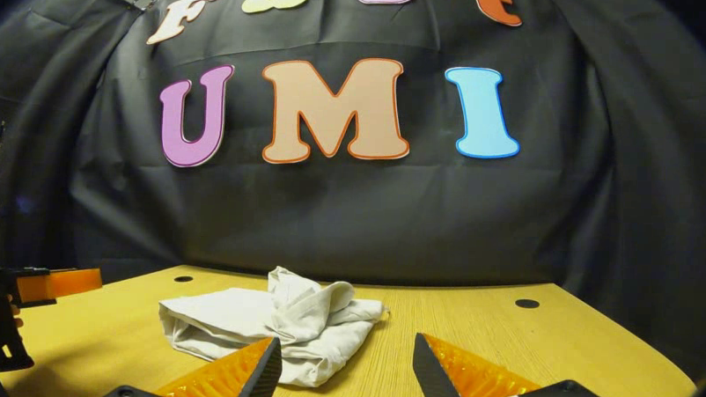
**Distance of the point at (103, 252) from the lens? (in metres) Return JSON.**
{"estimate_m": 0.727}

**What's the camera depth reading for the point at (397, 46)? (in metres) Return JSON.**
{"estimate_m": 0.662}

**At what distance from the camera does the point at (344, 62) appear? (in metres) Return JSON.**
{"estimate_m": 0.673}

**Depth estimate for the point at (562, 231), please. (in metres) Return JSON.**
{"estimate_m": 0.584}

